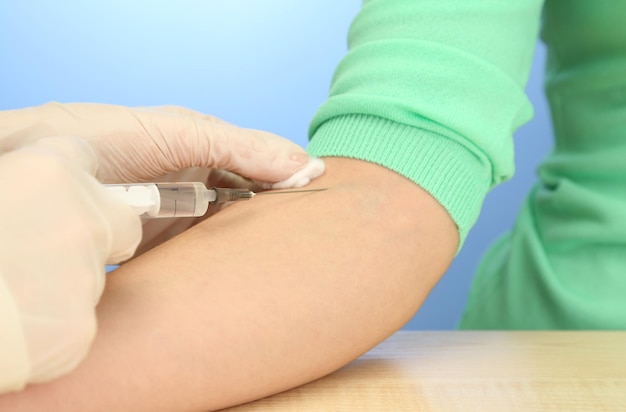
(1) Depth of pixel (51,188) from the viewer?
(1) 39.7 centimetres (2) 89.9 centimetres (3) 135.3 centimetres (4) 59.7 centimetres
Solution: 1
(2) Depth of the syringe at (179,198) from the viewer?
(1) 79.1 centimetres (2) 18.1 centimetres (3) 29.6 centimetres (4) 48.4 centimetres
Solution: 4
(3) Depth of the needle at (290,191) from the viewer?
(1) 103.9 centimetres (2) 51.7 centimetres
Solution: 2
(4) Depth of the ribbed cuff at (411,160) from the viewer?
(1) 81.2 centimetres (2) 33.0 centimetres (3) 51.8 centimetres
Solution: 3
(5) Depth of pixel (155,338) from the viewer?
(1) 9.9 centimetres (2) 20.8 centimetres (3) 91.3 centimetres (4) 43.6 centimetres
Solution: 4
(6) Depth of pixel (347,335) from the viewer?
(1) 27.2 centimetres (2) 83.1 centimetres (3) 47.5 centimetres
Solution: 3
